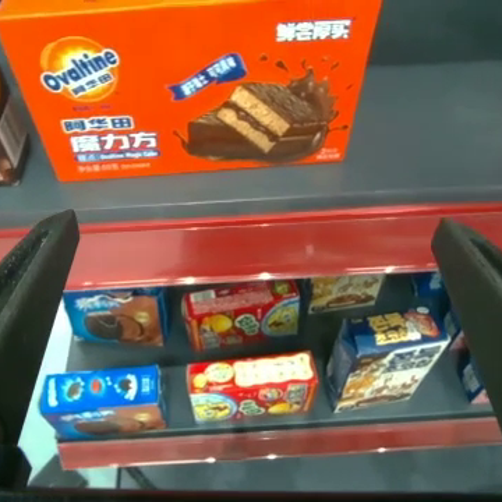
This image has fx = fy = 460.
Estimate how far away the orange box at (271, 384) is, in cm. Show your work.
Physical span ≈ 14.0 cm
Edge pixels: (190, 393), (316, 380)
Span in pixels = √((316 − 190)² + (393 − 380)²) = 127 px
Distance from the camera = focal length × physical span ÷ span in pixels = 460 × 14.0 ÷ 127 = 50.7 cm
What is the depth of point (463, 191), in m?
0.241
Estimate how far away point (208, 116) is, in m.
0.231
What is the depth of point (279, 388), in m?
0.504
